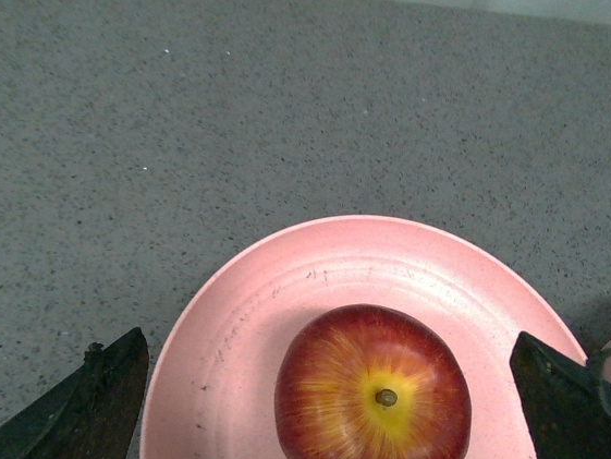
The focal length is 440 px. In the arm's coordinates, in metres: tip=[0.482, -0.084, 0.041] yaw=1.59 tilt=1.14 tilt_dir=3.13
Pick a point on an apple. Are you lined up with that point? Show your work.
Apple: pixel (373, 405)
Spot straight below the gripper: (298, 425)
Gap right in the picture ~ 0.026 m
Gap up in the picture ~ 0.005 m
Picture right, in the arm's axes = (cos(yaw), sin(yaw)) = (cos(1.59), sin(1.59)) = (-0.019, 1.000)
Picture up, in the arm's axes = (-sin(yaw), cos(yaw)) = (-1.000, -0.019)
Move = gap right * picture right + gap up * picture up = 0.026 * (-0.019, 1.000) + 0.005 * (-1.000, -0.019) = (-0.005, 0.026) m
Target = tip + move = (0.482, -0.084) + (-0.005, 0.026) = (0.477, -0.058) m
Distance to move = sqrt((-0.005)**2 + 0.026**2) = 0.026 m
Lined up (within 0.02 m)? 0.026 >= 0.02, so no
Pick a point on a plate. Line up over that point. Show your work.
Plate: pixel (241, 360)
Spot straight below the gripper: (298, 425)
Gap right in the picture ~ -0.023 m
Gap up in the picture ~ 0.045 m
Picture right, in the arm's axes = (cos(yaw), sin(yaw)) = (cos(1.59), sin(1.59)) = (-0.019, 1.000)
Picture up, in the arm's axes = (-sin(yaw), cos(yaw)) = (-1.000, -0.019)
Move = gap right * picture right + gap up * picture up = -0.023 * (-0.019, 1.000) + 0.045 * (-1.000, -0.019) = (-0.045, -0.024) m
Target = tip + move = (0.482, -0.084) + (-0.045, -0.024) = (0.437, -0.108) m
Distance to move = sqrt((-0.045)**2 + (-0.024)**2) = 0.051 m
Lined up before moving (within 0.02 m)? 0.051 >= 0.02, so no
